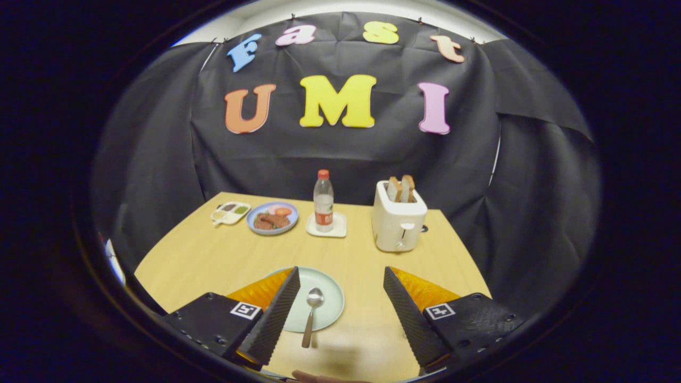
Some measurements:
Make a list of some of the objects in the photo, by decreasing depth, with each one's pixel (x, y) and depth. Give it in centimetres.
colorful foam letter: [234, 122], 70.9 cm
colorful foam letter: [433, 121], 66.2 cm
colorful foam letter: [355, 94], 65.7 cm
brown meat: [279, 221], 56.8 cm
plastic bottle: [323, 191], 50.0 cm
bread slice: [407, 183], 49.3 cm
bread slice: [394, 190], 49.3 cm
white toaster: [397, 227], 43.1 cm
metal spoon: [315, 298], 31.4 cm
light green plate: [326, 314], 27.5 cm

